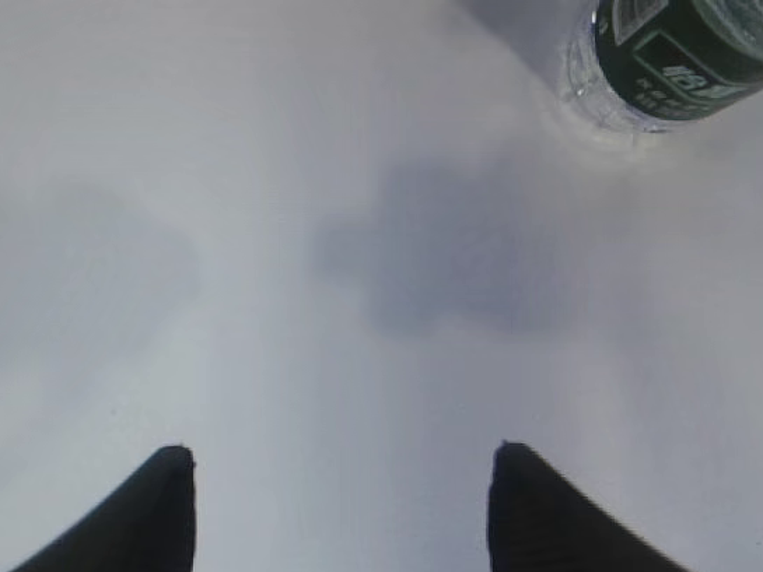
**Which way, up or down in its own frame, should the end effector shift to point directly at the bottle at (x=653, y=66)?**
up

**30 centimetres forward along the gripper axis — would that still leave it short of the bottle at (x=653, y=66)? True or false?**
false

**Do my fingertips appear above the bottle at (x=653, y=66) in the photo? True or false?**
false

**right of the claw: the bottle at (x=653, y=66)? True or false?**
true

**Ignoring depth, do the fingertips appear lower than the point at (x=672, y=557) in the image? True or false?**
false

